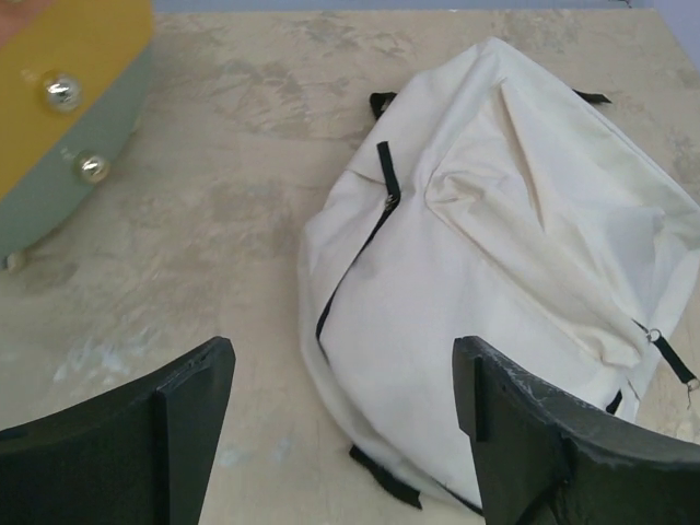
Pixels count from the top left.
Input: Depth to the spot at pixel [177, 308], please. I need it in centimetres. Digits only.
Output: 38.7
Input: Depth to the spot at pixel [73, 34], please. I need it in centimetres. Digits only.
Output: 28.3
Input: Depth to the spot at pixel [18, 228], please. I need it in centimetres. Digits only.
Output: 32.2
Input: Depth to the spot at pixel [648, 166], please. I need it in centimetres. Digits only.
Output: 45.4
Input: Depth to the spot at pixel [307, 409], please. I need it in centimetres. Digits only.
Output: 38.0
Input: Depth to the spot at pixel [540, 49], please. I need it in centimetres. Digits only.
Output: 64.1
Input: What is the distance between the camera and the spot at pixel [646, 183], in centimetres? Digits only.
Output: 45.7
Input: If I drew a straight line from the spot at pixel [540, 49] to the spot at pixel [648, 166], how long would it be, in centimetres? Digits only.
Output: 27.5
